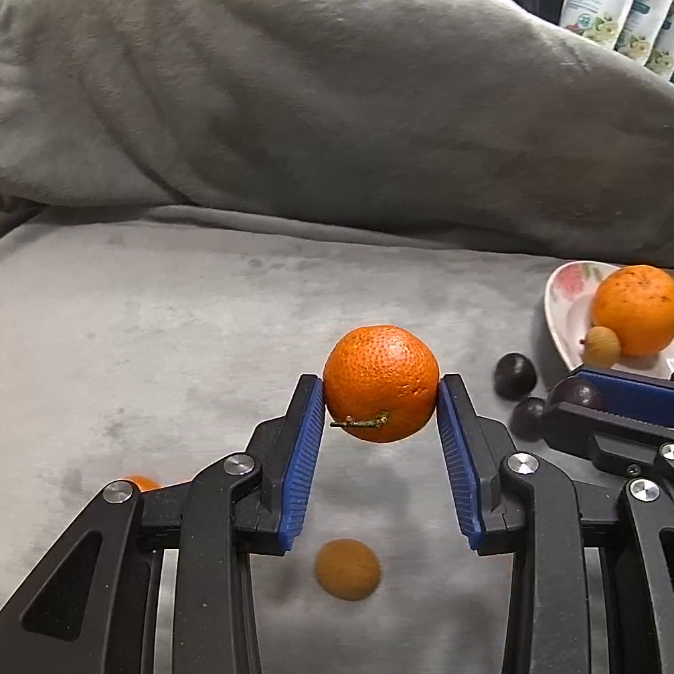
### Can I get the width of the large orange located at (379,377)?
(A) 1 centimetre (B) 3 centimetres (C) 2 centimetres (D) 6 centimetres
B

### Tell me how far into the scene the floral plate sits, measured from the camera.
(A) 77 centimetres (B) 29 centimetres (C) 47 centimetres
B

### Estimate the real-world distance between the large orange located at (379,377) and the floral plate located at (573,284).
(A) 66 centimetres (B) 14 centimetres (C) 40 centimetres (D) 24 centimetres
D

